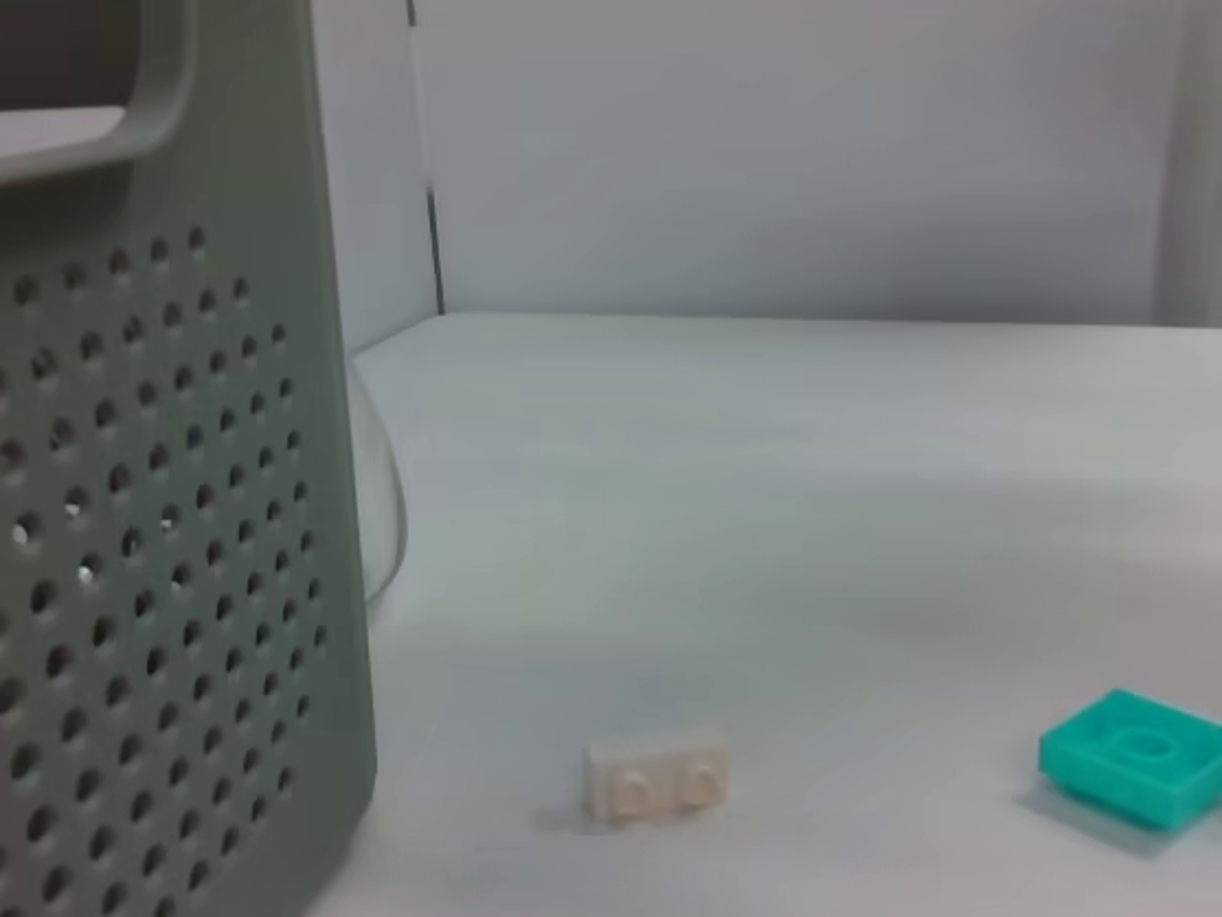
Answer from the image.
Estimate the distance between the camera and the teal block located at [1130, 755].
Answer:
29.2 centimetres
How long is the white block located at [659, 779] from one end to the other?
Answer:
3.3 centimetres
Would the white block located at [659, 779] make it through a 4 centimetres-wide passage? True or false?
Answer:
True
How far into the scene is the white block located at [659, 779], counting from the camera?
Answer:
29.9 centimetres
